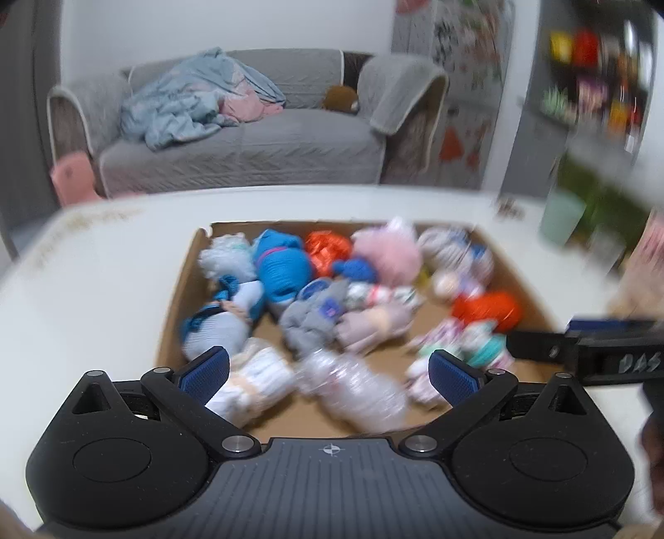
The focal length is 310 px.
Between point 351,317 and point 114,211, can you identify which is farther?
point 114,211

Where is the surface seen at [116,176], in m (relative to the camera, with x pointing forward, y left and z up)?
(0.938, 0.829, 0.405)

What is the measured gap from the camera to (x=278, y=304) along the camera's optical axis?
10.01 inches

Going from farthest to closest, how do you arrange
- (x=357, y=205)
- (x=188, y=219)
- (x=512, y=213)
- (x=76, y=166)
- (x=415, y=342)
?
(x=76, y=166)
(x=512, y=213)
(x=357, y=205)
(x=188, y=219)
(x=415, y=342)

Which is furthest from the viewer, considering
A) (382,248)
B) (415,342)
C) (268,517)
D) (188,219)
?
(188,219)

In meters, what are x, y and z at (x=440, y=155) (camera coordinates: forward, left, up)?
(1.417, -0.546, 0.633)

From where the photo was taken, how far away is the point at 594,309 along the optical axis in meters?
0.326

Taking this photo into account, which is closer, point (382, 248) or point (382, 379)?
point (382, 379)

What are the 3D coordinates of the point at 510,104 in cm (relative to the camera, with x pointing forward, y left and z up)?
(121.7, -91.1, 90.6)

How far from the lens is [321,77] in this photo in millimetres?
1362

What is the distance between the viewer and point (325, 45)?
52.72 inches

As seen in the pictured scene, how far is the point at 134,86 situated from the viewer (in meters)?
1.128

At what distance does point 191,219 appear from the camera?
16.20 inches

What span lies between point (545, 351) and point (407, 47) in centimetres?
169.2

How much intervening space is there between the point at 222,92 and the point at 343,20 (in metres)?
0.819

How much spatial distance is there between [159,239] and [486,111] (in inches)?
62.84

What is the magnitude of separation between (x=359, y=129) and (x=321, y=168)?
0.239 meters

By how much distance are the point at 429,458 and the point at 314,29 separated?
6.064 feet

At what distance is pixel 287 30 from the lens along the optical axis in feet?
4.085

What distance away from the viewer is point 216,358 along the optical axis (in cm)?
13.7

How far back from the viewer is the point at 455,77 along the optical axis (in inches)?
45.35

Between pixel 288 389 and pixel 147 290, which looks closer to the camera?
pixel 288 389

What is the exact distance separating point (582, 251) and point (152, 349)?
0.680 m
